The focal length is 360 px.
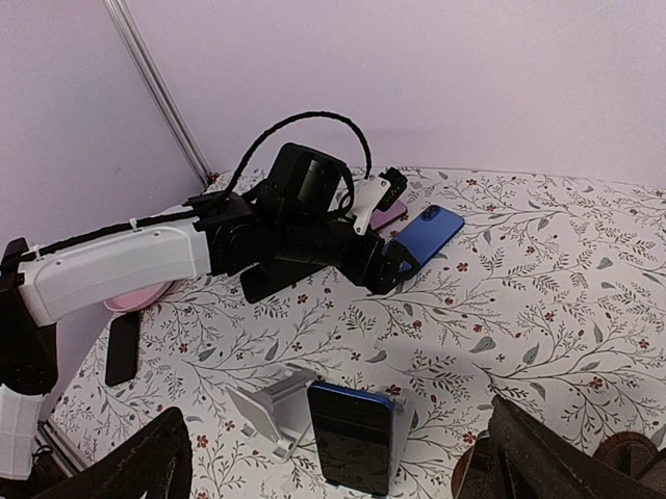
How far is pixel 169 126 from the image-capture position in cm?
77.4

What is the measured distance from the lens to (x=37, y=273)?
0.218 m

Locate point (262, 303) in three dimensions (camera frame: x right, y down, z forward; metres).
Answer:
(-0.110, 0.085, 0.533)

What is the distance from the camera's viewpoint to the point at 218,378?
1.498 ft

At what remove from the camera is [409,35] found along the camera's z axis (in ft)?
1.566

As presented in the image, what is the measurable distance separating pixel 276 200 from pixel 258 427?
251mm

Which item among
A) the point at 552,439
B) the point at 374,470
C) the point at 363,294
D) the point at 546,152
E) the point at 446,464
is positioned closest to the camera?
the point at 552,439

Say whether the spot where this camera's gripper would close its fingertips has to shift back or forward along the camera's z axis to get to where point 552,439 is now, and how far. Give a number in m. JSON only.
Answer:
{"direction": "back", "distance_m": 0.029}

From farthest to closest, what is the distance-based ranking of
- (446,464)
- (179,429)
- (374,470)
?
(446,464) → (374,470) → (179,429)

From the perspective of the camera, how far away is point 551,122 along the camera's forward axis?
0.482 meters

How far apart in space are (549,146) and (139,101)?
85.0cm

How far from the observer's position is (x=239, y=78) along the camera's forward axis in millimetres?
646

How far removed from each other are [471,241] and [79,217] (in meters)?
0.733

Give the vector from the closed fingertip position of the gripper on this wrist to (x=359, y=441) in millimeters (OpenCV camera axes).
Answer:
(19, 108, 170)

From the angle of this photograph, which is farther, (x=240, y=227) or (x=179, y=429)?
(x=240, y=227)

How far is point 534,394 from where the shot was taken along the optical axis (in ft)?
1.077

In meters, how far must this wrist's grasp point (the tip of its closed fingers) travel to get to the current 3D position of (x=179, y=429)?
0.048

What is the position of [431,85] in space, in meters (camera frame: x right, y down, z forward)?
(0.160, -0.267, 0.529)

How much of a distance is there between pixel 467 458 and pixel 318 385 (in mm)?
193

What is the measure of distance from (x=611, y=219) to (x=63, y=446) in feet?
3.262

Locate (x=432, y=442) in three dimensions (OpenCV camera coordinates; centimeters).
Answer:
(10.5, 20.8, 33.0)

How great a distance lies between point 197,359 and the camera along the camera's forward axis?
489 millimetres

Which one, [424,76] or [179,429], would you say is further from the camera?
[424,76]

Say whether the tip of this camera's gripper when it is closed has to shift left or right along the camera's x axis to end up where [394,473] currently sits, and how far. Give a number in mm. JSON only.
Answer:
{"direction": "right", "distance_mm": 60}

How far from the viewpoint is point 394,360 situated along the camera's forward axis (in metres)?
0.412

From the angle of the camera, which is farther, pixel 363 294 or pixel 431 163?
pixel 431 163

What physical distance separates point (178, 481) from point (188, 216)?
10.29 inches
